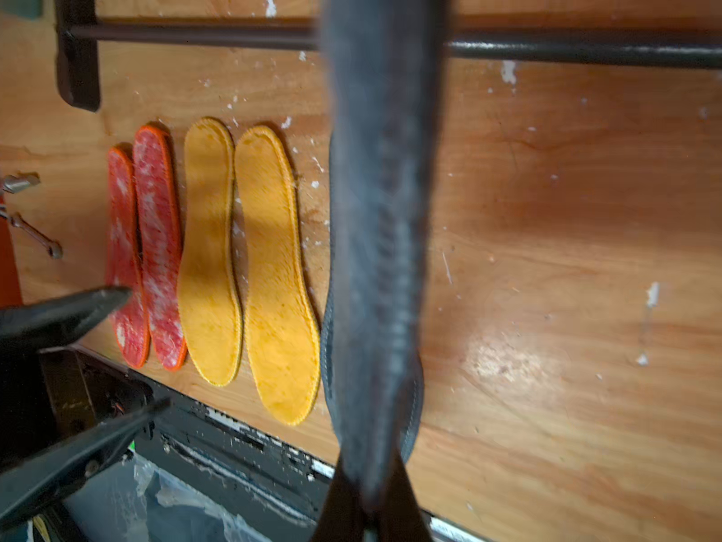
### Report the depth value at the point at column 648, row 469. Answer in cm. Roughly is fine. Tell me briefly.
Depth: 16 cm.

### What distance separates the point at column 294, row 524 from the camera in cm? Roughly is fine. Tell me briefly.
Roughly 31 cm.

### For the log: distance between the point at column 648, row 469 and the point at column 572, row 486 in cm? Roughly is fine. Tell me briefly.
That's roughly 4 cm.

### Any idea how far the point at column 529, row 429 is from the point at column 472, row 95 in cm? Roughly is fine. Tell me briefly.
About 19 cm apart.

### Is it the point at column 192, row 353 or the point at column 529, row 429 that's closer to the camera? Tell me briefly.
The point at column 529, row 429 sits closer.

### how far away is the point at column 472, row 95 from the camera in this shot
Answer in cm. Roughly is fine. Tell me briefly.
About 17 cm.

